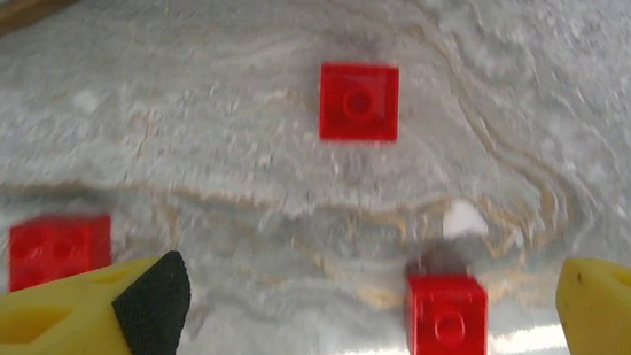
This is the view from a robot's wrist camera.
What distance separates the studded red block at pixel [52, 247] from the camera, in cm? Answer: I'd say 17.9 centimetres.
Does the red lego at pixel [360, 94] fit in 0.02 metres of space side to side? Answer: no
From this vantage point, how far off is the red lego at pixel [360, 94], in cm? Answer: The camera is 18.5 centimetres from the red lego at pixel [360, 94].
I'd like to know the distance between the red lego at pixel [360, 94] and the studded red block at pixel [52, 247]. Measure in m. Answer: I get 0.138 metres.
